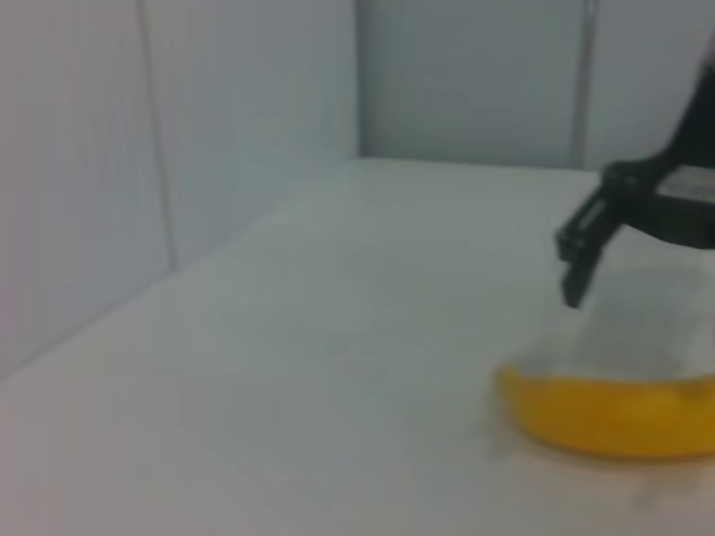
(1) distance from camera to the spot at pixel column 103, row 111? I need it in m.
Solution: 0.568
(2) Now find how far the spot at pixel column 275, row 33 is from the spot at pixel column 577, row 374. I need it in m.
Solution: 0.418
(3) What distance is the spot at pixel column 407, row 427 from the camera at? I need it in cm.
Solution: 46.2
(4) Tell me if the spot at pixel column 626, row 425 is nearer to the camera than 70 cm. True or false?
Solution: true
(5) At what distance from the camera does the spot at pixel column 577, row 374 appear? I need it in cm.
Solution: 50.3
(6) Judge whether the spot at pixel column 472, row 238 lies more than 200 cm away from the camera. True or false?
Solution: false
